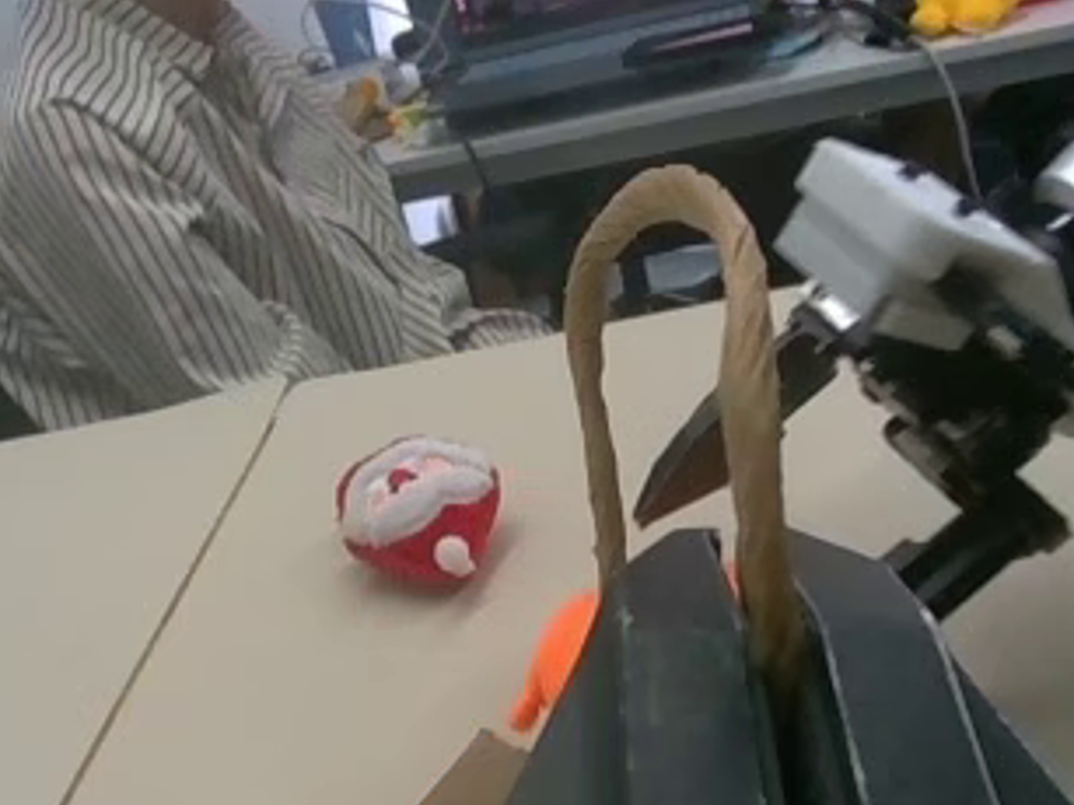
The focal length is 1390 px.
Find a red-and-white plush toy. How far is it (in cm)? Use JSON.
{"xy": [421, 505], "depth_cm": 53.3}
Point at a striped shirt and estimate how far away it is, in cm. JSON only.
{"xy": [180, 236], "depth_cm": 87.8}
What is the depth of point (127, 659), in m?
0.55
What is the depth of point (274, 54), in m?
1.03
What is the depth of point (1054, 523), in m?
0.36
